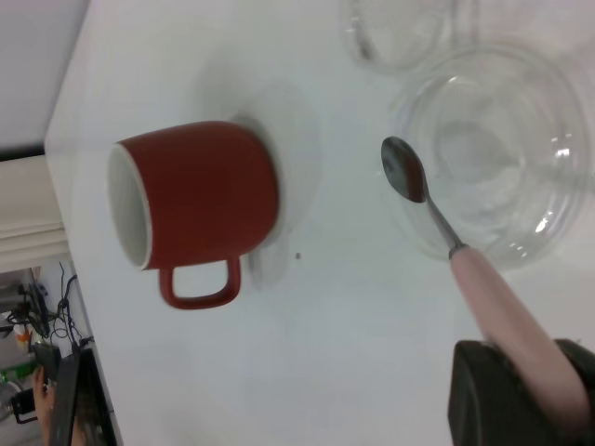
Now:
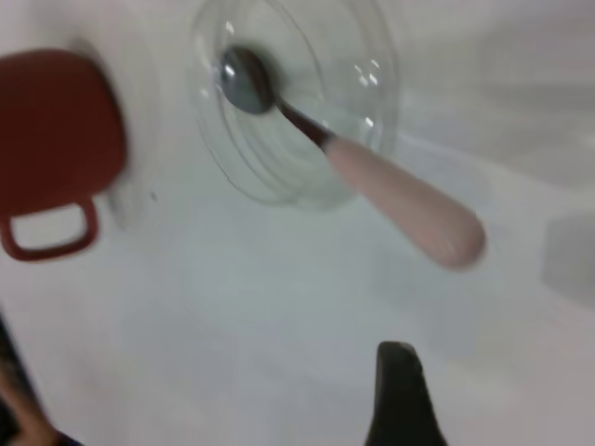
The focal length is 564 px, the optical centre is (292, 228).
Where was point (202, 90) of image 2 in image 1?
[369, 159]
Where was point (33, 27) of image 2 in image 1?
[197, 105]
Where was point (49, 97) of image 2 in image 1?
[224, 162]
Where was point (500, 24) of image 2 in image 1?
out of view
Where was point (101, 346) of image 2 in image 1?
[211, 405]
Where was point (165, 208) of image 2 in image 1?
[309, 268]
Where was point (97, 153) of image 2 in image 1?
[255, 214]
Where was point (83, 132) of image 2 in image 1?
[247, 194]
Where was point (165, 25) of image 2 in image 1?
[340, 103]
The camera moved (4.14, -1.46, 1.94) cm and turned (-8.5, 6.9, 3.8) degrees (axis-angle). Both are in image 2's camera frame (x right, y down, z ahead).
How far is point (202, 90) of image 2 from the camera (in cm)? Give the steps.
In image 1: (369, 159)
Lens distortion: small
With the camera's turn undone = (369, 159) rotated by (8.5, -6.9, -3.8) degrees = (294, 70)
Shift in x = 294 - 202 = 92 px
Pixels from centre = 294 - 292 = 2 px
Depth = (focal length * move right - pixels from centre * move ahead) / shift = (564 * 4.14 - 2 * 1.94) / 92 = (2334.96 - 3.88) / 92 = 2331.08 / 92 = 25.3 cm
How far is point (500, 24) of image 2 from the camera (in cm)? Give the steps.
In image 1: out of view, so can't triangulate
Depth ≈ 14.3 cm
